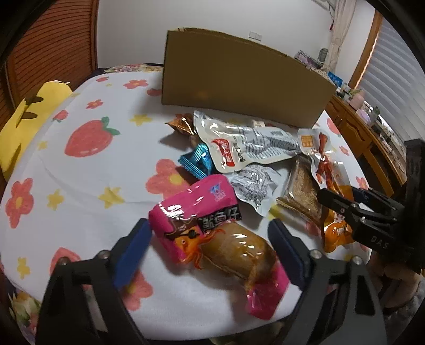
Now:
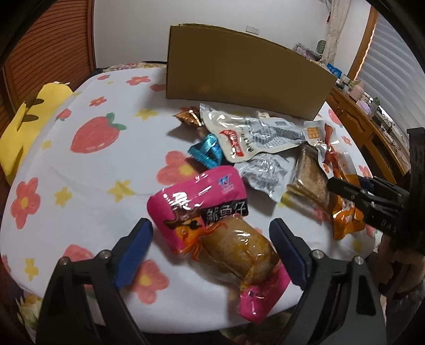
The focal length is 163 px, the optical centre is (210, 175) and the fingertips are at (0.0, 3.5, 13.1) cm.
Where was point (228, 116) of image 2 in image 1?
[222, 125]
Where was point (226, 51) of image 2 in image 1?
[223, 58]
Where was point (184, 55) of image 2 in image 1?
[180, 61]
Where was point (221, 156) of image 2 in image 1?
[211, 166]
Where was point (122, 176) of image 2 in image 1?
[112, 183]
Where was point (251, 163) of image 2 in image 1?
[241, 174]
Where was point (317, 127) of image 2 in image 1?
[311, 135]
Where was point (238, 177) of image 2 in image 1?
[229, 185]
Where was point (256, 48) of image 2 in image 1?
[255, 55]
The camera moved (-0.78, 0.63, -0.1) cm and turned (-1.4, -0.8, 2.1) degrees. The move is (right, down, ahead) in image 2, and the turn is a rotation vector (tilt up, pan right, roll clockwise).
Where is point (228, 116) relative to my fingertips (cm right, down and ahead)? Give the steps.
In image 1: (222, 125)
Lens distortion: small
Without the rotation = (222, 125) rotated by (1.4, 0.8, -2.1) degrees = (222, 120)
Parallax in x = 222 - 228 = -6 px, too small to triangulate
Estimated depth ≈ 18.8 cm
Right of the camera ≈ 2.2 cm
Down from the camera ≈ -7.2 cm
Offset = (right, down, depth) - fingertips = (2.2, -7.2, 18.8) - (0.0, 3.5, 13.1) = (2.2, -10.7, 5.7) cm
Would closing now pinch that exact spot? no
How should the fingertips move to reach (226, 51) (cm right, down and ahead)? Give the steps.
In image 1: (223, 58)
Lens distortion: too large to triangulate
Estimated depth ≈ 17.5 cm
Right of the camera ≈ 2.2 cm
Down from the camera ≈ -17.1 cm
Offset = (right, down, depth) - fingertips = (2.2, -17.1, 17.5) - (0.0, 3.5, 13.1) = (2.2, -20.6, 4.4) cm
Would closing now pinch that exact spot? no
